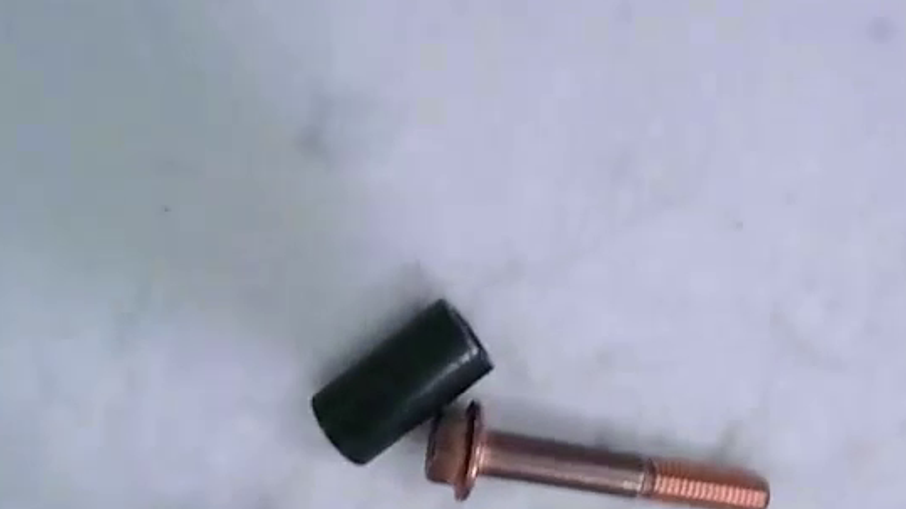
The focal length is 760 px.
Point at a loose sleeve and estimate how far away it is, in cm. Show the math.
Position in the image: (400, 380)
Edge pixels: (327, 438), (473, 330)
Apparent size = √((473 − 327)² + (438 − 330)²) = 182 px
True size ≈ 3.3 cm
Distance = focal length × true size / apparent size = 760 × 3.3 / 182 = 13.8 cm
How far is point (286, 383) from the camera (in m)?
0.148
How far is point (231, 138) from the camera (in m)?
0.129
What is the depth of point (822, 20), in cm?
12.2
